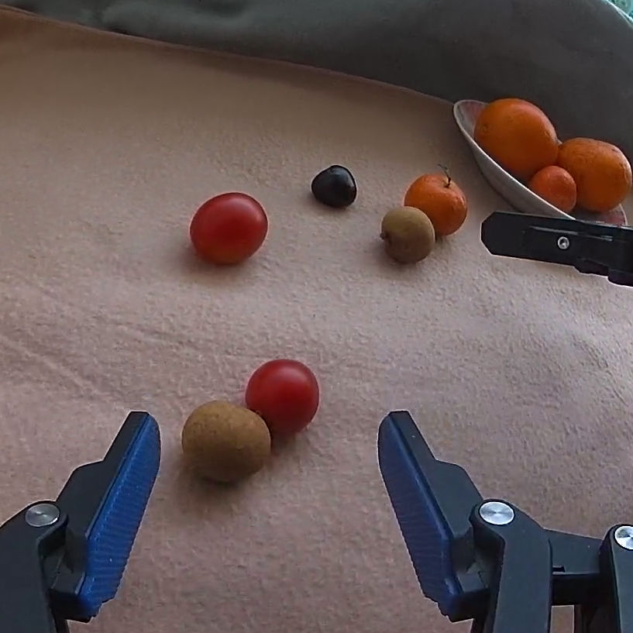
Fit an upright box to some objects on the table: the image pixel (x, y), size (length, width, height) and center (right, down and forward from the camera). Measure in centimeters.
brown kiwi: [222, 442], [2.4, 1.9, 2.0], [-2.7, 3.9, 13.4] cm

